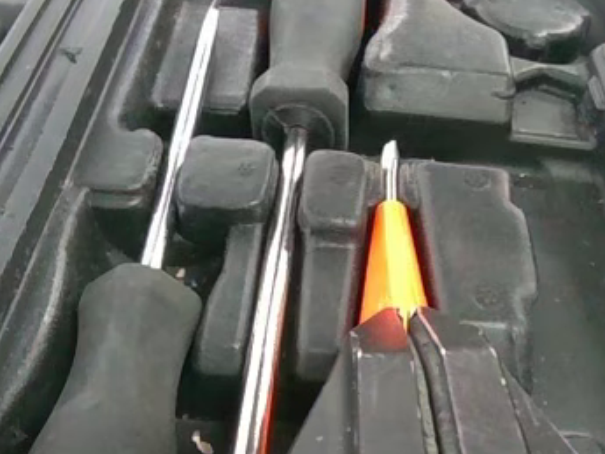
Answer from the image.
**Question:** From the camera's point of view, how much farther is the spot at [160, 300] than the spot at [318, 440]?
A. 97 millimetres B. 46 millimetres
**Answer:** B

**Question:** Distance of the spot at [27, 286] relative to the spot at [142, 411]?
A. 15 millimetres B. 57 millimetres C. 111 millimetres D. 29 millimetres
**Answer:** D

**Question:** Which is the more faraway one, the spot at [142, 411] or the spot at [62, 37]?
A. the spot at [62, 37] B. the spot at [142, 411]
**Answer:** A

